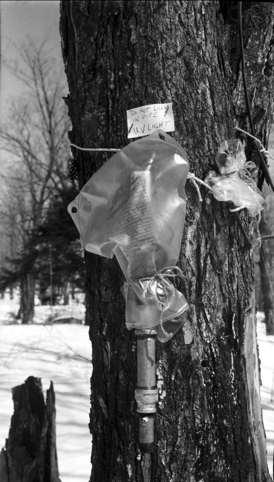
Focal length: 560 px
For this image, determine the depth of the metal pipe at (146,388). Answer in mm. around 599 mm
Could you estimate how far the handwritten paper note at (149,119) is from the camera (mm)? around 625 mm
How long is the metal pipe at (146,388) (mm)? around 132 mm
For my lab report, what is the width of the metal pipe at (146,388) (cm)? around 2.3 cm
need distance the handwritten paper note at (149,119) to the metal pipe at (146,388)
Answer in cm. around 29.3 cm
